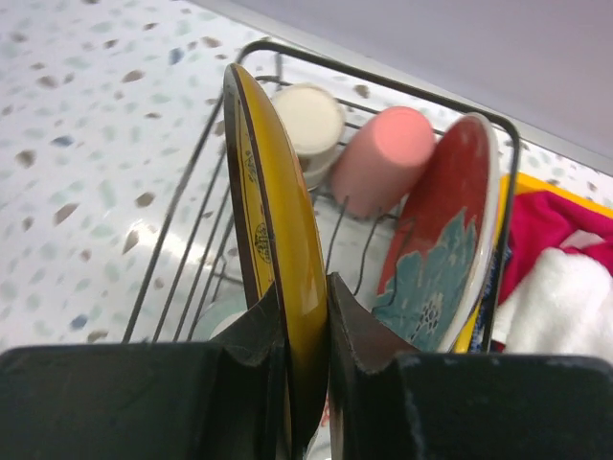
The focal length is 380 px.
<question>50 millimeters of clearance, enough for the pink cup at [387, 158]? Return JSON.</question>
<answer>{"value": false}</answer>
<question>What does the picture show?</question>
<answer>A dark gripper is at a wire dish rack holding plates and cups on a speckled surface, with red, white and yellow cloth beside it.</answer>
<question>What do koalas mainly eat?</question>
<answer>Eucalyptus leaves</answer>
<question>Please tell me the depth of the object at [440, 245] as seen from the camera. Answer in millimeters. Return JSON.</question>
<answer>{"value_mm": 291}</answer>
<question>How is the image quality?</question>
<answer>The scene is brightly lit but a little soft and blurry.</answer>
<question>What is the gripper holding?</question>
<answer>A yellow plate with a dark underside</answer>
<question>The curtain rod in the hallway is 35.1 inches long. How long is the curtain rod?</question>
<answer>35.1 inches</answer>
